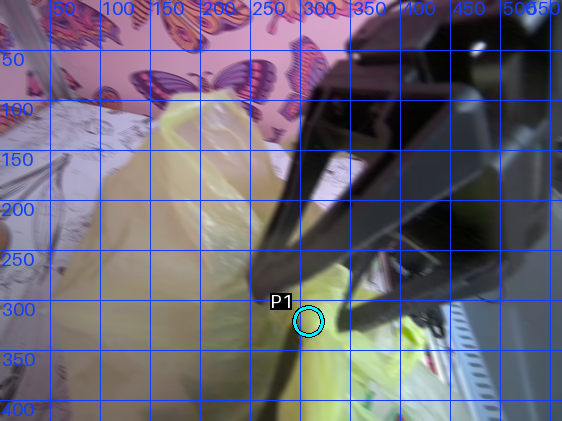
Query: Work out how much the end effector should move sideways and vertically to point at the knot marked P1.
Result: right by 0.1 cm, up by 1.0 cm
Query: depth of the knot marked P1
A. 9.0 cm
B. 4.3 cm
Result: A.
